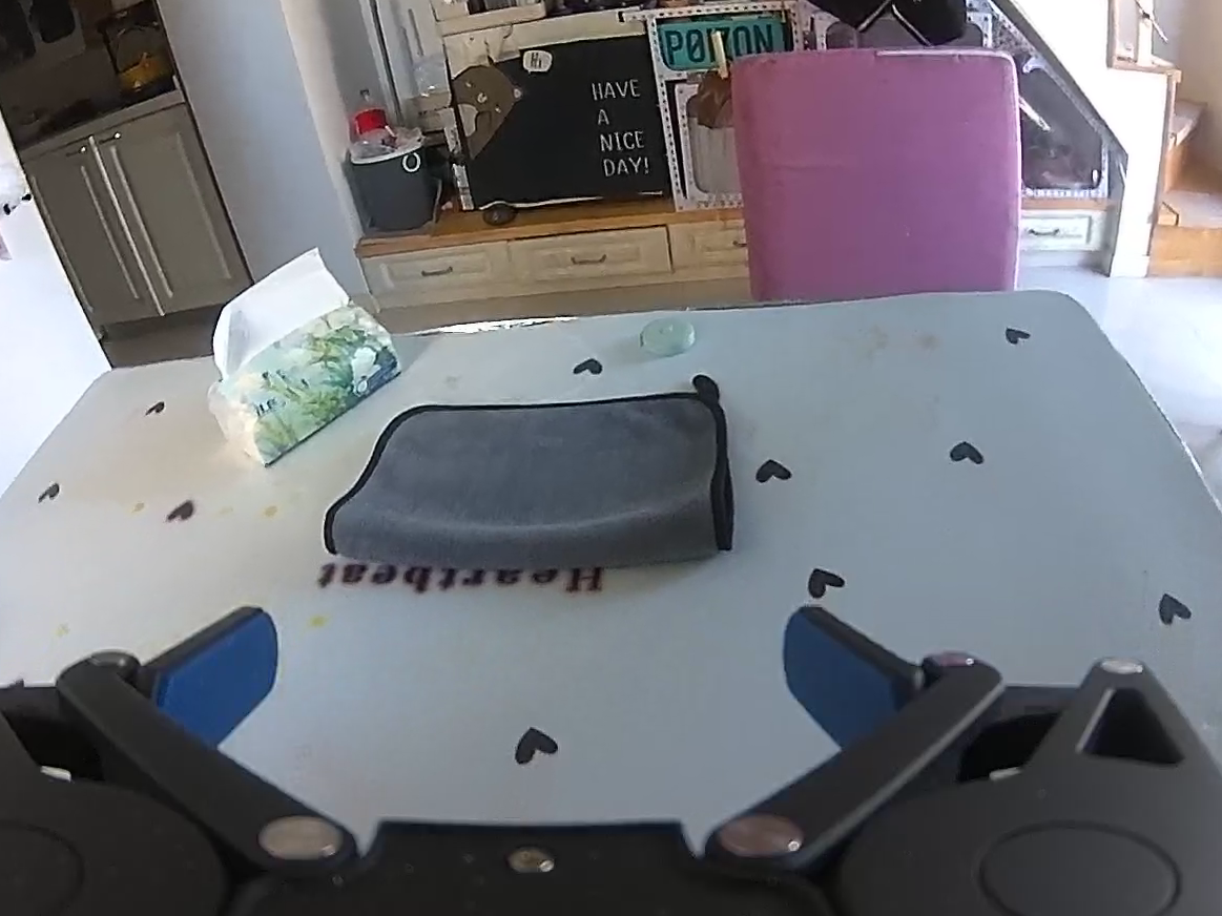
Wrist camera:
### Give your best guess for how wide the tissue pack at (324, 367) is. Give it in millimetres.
94

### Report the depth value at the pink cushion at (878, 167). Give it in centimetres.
174.7

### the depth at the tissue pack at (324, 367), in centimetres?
71.9

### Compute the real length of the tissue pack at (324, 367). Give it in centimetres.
18.4

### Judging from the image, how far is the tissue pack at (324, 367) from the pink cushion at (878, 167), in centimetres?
158.4

